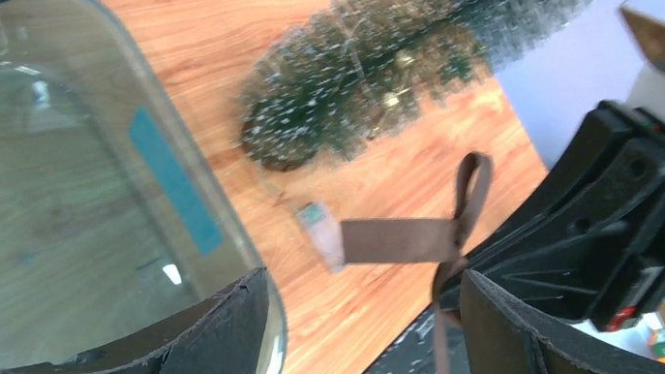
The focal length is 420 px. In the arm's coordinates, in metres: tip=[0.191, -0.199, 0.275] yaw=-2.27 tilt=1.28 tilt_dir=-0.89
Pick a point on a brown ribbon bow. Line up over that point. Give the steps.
Brown ribbon bow: pixel (380, 241)
Going straight down, the gripper lands at: (200, 332)
Gap right in the picture ≈ 0.019 m
Gap up in the picture ≈ 0.020 m
Picture right, in the arm's axes = (cos(yaw), sin(yaw)) = (cos(-2.27), sin(-2.27)) = (-0.644, -0.765)
Picture up, in the arm's axes = (-sin(yaw), cos(yaw)) = (0.765, -0.644)
Move = gap right × picture right + gap up × picture up = 0.019 × (-0.644, -0.765) + 0.020 × (0.765, -0.644) = (0.003, -0.027) m
Goal = tip + move = (0.191, -0.199) + (0.003, -0.027) = (0.194, -0.226) m
Length of the move = √(0.003² + (-0.027)²) = 0.027 m
Lined up before moving (within 0.02 m)? 0.027 ≥ 0.02, so no
